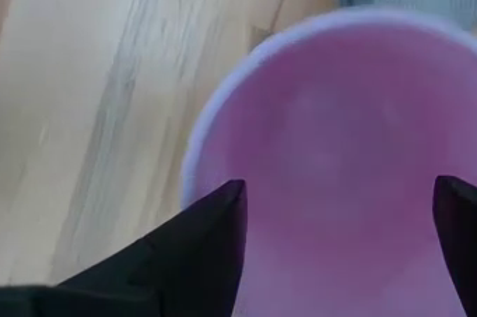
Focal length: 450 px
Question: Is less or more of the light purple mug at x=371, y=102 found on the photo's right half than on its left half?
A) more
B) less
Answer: A)

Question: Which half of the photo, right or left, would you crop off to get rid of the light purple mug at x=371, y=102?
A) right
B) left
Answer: A)

